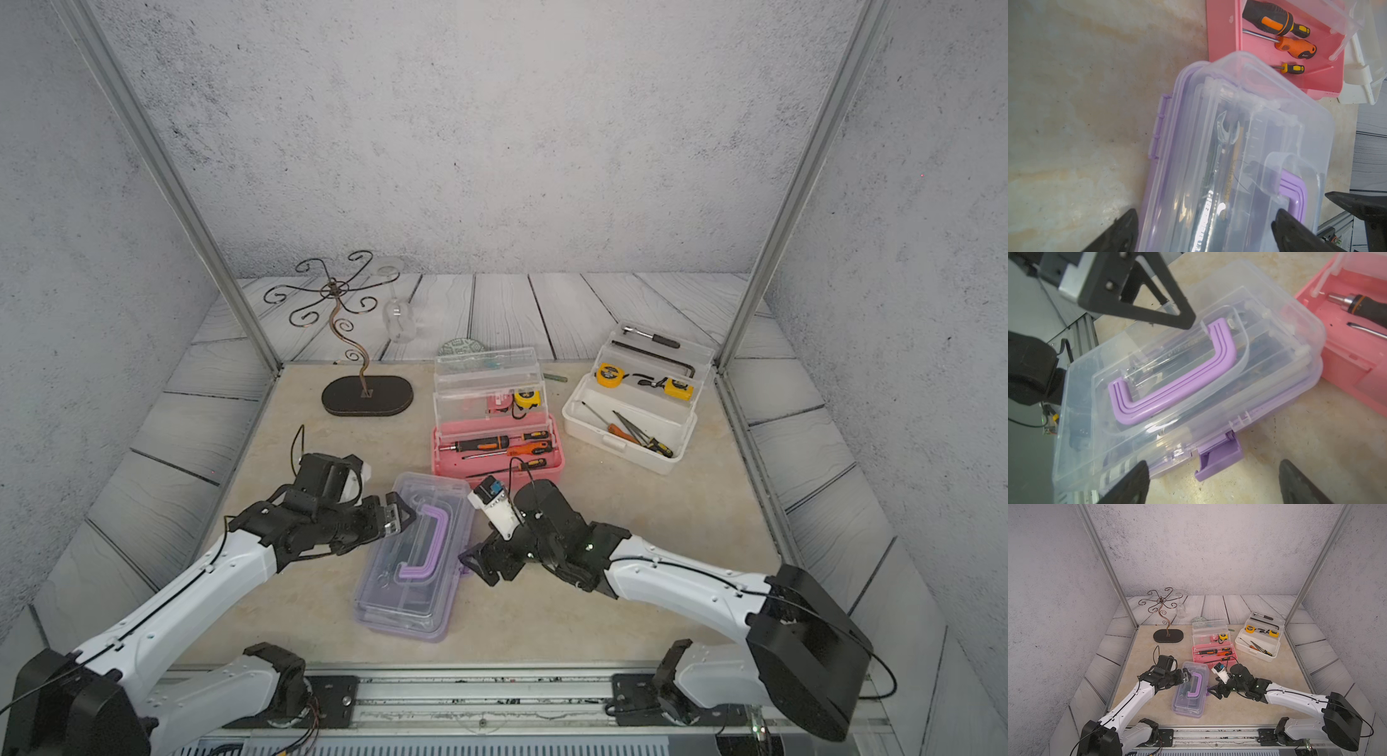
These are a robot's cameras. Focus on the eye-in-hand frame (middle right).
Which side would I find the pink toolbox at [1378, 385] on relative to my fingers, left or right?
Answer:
right
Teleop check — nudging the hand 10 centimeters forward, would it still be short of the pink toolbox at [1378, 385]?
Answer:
no
